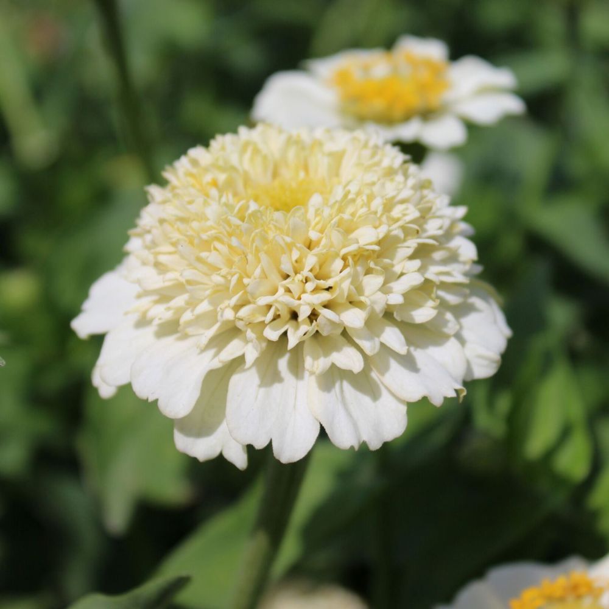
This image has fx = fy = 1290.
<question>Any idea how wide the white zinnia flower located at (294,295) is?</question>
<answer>2.7 inches.</answer>
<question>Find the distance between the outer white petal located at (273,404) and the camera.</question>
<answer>8.3 inches.</answer>
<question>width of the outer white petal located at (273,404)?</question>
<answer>0.5 inches.</answer>
